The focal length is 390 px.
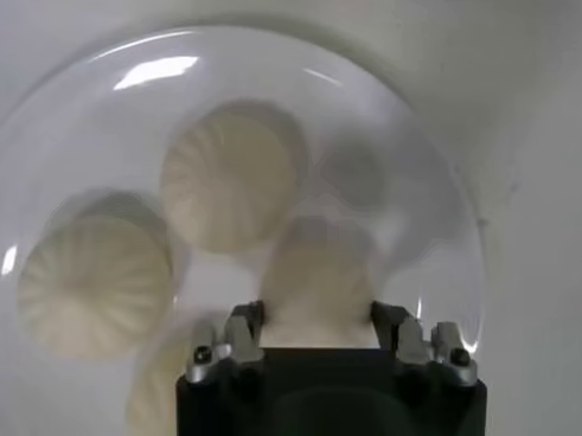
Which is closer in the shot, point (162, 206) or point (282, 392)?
point (282, 392)

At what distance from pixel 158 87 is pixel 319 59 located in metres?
0.098

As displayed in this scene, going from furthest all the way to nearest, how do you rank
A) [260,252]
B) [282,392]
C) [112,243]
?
1. [260,252]
2. [112,243]
3. [282,392]

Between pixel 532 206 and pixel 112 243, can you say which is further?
pixel 532 206

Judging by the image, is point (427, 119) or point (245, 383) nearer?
point (245, 383)

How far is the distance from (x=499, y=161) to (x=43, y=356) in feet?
1.049

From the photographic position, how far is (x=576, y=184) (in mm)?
269

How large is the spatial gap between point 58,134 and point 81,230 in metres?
0.056

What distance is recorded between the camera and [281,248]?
25.7 cm

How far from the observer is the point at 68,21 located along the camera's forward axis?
0.239 meters

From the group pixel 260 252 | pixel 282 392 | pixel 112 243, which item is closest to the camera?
pixel 282 392

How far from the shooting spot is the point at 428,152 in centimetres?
24.8

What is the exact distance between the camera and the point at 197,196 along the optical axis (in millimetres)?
220

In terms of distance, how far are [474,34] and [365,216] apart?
0.146 m

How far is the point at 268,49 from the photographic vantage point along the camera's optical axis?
0.234 metres

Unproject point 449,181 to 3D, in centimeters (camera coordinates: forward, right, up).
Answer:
(25.0, 10.4, 2.3)

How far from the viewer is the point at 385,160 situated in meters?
0.247

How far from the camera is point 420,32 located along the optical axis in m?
0.257

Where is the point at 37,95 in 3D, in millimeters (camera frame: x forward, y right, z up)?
(219, -142, 69)

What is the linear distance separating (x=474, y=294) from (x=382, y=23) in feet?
0.625

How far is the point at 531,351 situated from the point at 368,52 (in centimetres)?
23.5

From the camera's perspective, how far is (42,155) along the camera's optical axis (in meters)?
0.223

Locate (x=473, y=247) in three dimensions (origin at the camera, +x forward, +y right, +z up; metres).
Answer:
(0.254, 0.121, -0.019)
